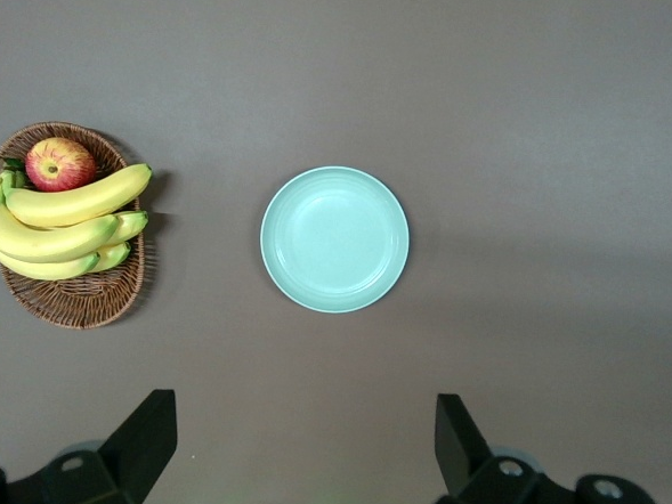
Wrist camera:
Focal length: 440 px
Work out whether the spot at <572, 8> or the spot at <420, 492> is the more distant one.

The spot at <420, 492>

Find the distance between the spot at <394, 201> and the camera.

About 23.0 in

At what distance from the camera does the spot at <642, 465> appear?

About 26.3 in

